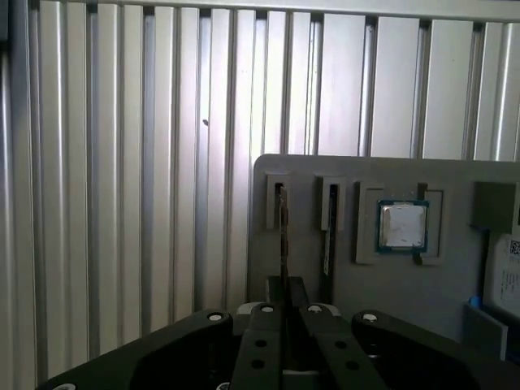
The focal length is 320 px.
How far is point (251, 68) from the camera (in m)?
0.23
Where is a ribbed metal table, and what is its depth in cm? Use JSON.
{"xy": [122, 204], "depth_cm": 23.5}
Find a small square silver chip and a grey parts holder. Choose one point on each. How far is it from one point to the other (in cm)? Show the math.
Small square silver chip: at (402, 227), depth ≈ 22.0 cm
Grey parts holder: at (389, 301), depth ≈ 23.8 cm
Difference in the image plane ≈ 5.7 cm
Depth difference = 23.8 − 22.0 = 1.8 cm
Total distance = √(difference in the image plane² + depth difference²) = √(5.7² + 1.8²) = 6.0 cm
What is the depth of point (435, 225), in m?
0.22
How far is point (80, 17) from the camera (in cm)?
22.3
